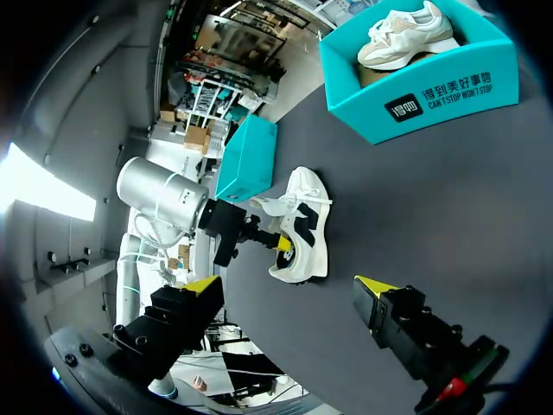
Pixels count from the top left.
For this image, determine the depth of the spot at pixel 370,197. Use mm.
Close to 334 millimetres.
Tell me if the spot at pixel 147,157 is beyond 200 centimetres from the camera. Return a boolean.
True
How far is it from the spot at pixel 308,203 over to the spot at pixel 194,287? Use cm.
Just about 34.1 centimetres.
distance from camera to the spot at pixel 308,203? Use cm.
The camera is 40.4 centimetres from the spot at pixel 308,203.
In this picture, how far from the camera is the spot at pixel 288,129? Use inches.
Estimated at 25.7 inches.
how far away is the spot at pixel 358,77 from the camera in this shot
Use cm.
I'd estimate 36.5 centimetres.
